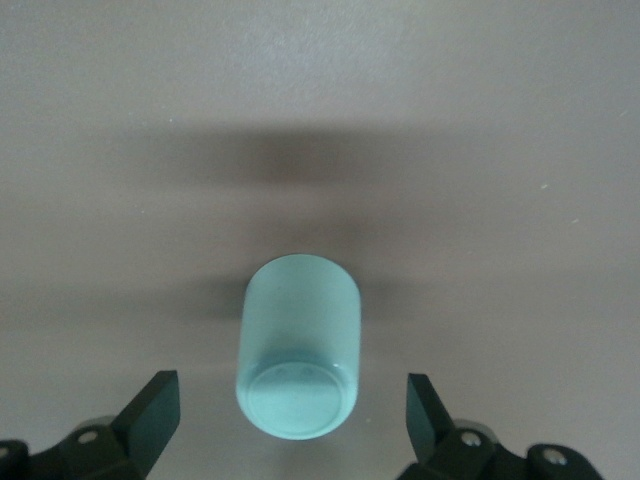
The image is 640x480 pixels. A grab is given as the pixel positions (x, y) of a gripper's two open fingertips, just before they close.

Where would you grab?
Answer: [[220, 343], [375, 353]]

